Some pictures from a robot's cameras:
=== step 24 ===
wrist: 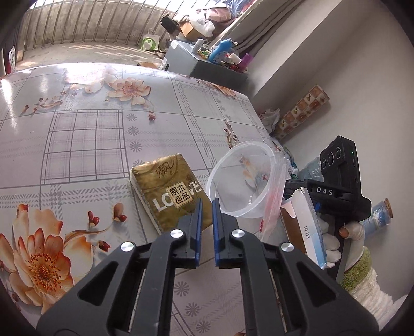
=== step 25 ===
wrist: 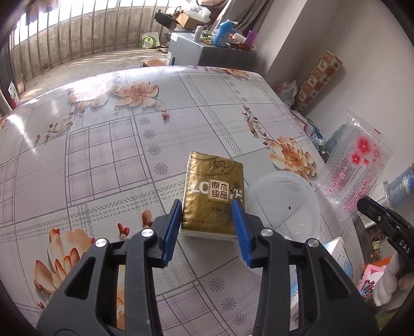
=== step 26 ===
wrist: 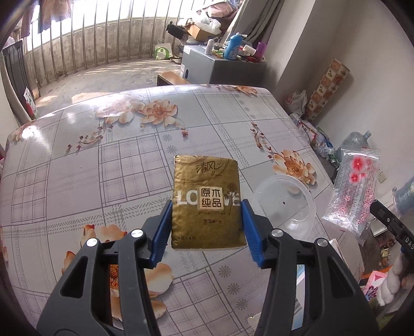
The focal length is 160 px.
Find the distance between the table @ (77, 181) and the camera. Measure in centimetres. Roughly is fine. 16 centimeters.
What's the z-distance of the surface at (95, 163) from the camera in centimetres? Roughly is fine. 18 centimeters.
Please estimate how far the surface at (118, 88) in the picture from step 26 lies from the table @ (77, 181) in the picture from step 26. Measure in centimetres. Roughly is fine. 134 centimeters.
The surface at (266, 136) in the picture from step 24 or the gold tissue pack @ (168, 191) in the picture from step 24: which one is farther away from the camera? The surface at (266, 136) in the picture from step 24.
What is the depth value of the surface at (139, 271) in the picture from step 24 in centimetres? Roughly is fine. 6 centimeters.
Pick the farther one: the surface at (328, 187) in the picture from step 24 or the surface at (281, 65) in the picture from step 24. The surface at (281, 65) in the picture from step 24.
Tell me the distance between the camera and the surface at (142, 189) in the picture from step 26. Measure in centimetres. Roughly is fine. 18 centimeters.
